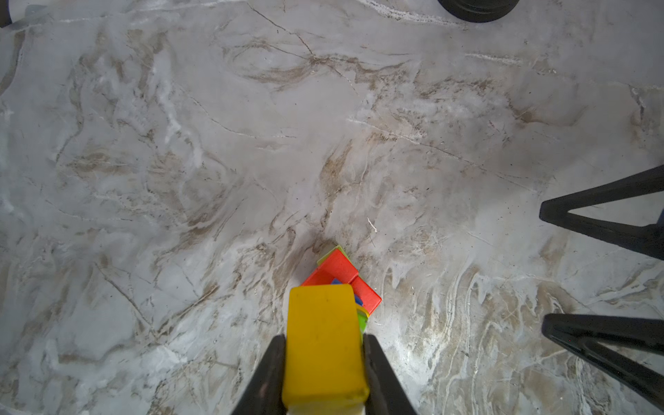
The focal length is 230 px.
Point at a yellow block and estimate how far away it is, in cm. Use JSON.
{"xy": [326, 386], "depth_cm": 7.9}
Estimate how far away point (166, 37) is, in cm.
28.2
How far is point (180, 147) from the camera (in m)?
0.270
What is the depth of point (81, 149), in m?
0.270
